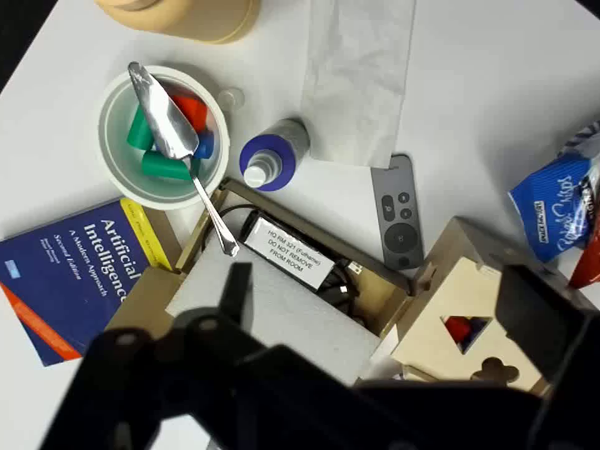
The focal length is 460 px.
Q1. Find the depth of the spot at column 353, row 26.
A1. 48.4cm, roughly.

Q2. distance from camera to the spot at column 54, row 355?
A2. The spot at column 54, row 355 sits about 61.6cm away.

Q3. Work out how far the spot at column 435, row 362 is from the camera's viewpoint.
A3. 46.0cm.

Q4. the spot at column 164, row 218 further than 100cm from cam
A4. no

